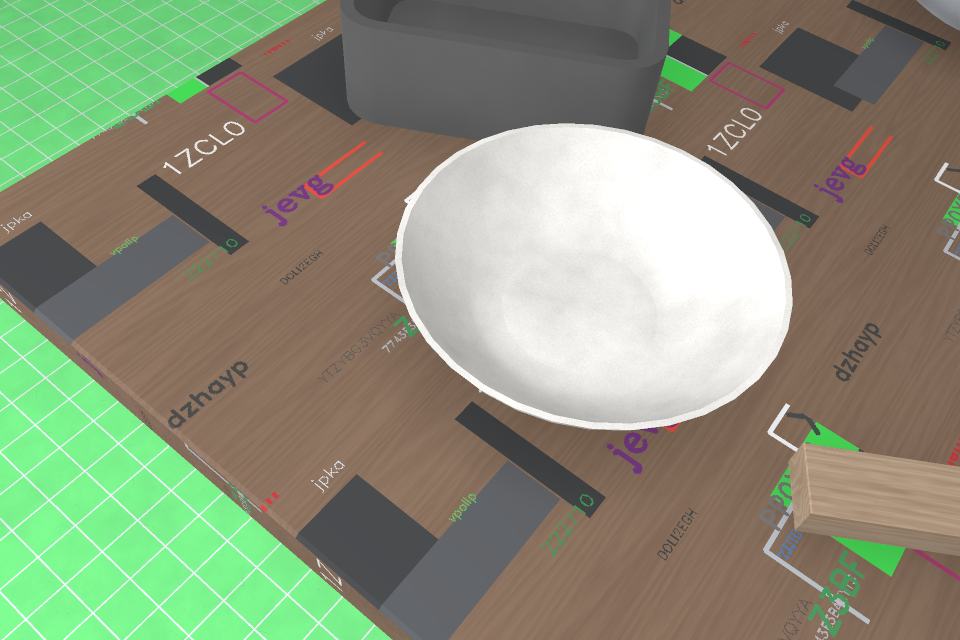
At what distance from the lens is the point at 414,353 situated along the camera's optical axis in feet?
1.316

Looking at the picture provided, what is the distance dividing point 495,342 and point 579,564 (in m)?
0.112

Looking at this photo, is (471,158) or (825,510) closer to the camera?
(825,510)

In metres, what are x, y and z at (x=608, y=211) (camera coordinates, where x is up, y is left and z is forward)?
(0.058, -0.069, 0.448)

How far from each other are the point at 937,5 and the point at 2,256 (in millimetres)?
592

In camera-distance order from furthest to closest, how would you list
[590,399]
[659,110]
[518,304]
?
[659,110] → [518,304] → [590,399]

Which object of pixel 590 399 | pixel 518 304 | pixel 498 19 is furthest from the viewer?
pixel 498 19

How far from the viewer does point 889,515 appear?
1.135 feet

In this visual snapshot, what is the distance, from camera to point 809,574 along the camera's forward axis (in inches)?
13.71

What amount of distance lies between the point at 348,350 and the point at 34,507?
0.977 m

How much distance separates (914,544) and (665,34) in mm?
284

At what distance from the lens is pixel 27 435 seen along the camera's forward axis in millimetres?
1227

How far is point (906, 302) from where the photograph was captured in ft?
1.445

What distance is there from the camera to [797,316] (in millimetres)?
430

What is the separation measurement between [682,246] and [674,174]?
0.038 m

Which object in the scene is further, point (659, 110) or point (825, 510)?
point (659, 110)

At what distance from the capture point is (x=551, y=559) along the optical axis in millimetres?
345

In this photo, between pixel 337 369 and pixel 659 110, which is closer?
pixel 337 369

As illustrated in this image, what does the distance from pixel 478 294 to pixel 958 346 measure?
0.806ft

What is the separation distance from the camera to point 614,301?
423 millimetres

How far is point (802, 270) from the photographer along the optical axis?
0.449m

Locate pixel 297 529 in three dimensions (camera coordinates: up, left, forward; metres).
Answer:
(-0.086, 0.075, 0.345)

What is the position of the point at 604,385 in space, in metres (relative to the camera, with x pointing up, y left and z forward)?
(-0.031, -0.058, 0.392)
